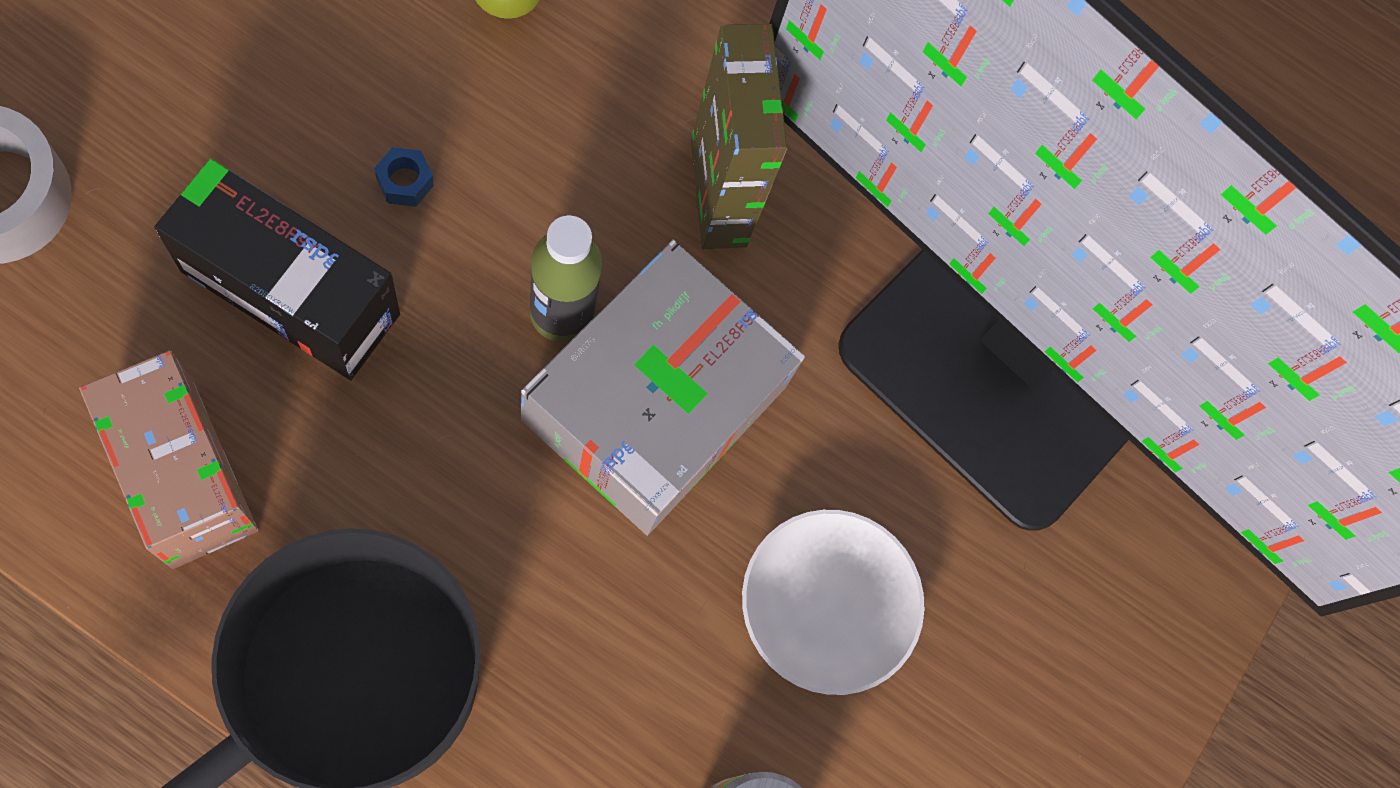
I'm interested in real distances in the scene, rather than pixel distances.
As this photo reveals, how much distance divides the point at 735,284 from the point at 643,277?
0.118 m

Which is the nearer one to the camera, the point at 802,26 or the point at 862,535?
the point at 802,26

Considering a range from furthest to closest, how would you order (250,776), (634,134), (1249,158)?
(250,776) → (634,134) → (1249,158)

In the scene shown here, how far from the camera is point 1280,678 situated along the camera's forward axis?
183.3 centimetres

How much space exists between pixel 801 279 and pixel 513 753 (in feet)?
1.389

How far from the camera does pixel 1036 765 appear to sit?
109.5 cm

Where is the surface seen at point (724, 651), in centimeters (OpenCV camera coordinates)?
(1.8, 18.8, 109.0)

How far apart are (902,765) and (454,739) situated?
1.058ft

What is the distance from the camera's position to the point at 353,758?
1.034 m

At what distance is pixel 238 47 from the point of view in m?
1.175

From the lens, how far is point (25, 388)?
1.081 m

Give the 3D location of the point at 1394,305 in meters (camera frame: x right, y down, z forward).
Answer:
(0.363, -0.046, 0.780)

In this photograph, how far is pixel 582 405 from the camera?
1.043m

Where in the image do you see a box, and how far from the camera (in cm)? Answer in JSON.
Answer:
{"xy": [658, 386], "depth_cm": 105.3}

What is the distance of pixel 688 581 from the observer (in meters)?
1.101

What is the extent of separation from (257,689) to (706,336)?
40.0 cm

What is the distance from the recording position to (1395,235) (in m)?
1.256

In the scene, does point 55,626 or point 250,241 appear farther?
point 55,626
